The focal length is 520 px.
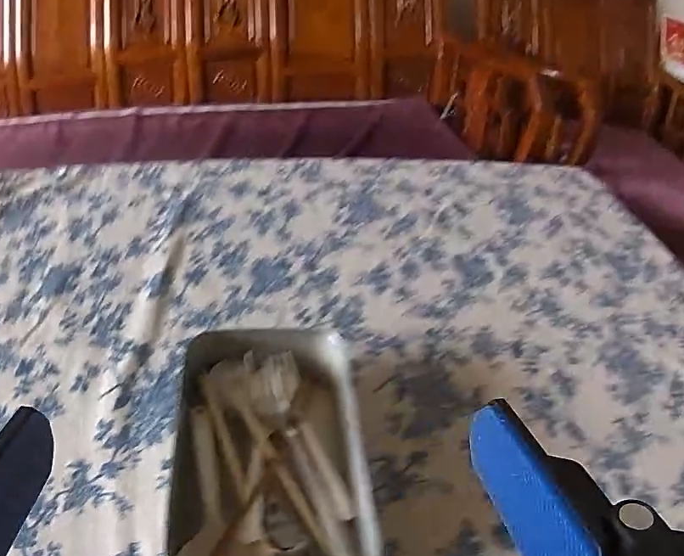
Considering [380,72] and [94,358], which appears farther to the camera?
[380,72]

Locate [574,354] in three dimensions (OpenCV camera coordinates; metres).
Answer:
(0.239, 0.078, 0.493)

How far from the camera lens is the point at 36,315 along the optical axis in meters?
0.458

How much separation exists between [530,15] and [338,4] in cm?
58.7

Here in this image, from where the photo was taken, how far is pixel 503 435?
0.107m

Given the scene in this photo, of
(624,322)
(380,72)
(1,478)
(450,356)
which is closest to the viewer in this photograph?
(1,478)

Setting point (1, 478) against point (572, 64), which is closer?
point (1, 478)

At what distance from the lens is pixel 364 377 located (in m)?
0.449

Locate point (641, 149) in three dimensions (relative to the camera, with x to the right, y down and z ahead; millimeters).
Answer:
(880, -354, 1303)

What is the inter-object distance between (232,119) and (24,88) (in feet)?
2.047

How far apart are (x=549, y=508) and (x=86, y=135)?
1.244 m

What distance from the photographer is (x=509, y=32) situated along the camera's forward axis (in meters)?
1.363

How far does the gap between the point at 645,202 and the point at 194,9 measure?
1198 millimetres

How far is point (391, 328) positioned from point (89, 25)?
1.201 m

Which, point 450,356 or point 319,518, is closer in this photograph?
point 319,518

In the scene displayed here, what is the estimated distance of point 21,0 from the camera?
42.45 inches

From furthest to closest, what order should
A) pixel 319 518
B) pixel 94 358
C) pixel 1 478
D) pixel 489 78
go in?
pixel 489 78, pixel 94 358, pixel 319 518, pixel 1 478

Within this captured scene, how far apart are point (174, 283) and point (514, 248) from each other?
16.26 inches

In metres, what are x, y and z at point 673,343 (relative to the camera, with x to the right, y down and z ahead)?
(0.392, 0.077, 0.519)

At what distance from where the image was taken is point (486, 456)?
113 millimetres

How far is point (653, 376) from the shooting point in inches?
18.66

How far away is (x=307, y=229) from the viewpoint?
2.055 ft

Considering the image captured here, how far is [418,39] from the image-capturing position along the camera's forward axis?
133.2 cm
